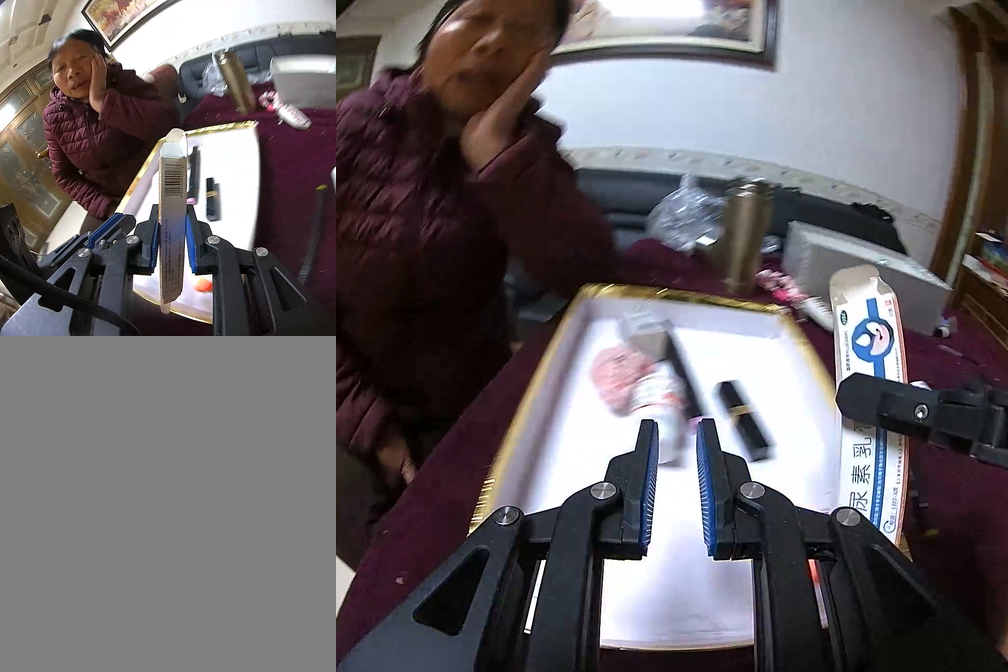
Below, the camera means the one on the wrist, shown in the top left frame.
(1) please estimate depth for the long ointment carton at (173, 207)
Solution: 10.1 cm
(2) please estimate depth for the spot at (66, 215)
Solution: 220.6 cm
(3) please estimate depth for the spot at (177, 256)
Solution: 9.9 cm
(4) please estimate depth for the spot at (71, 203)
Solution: 241.1 cm
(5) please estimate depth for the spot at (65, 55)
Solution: 25.9 cm
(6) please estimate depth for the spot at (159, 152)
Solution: 37.6 cm
